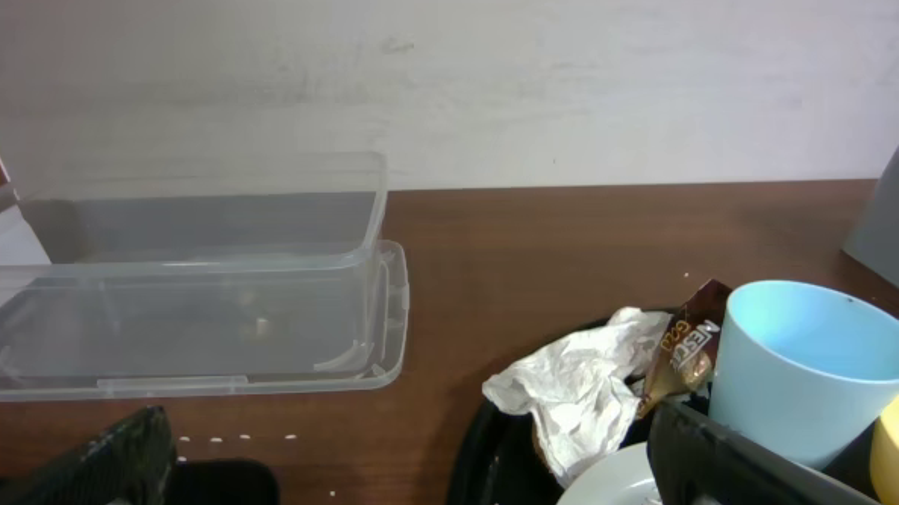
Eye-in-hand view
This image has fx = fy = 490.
### What forward distance along the gripper's axis separates the fingertips from the wrapper at column 682, row 351 in metres?
0.169 meters

### how far is the wrapper at column 682, row 351 off the gripper centerline, left or right in metres?
right: 0.161 meters

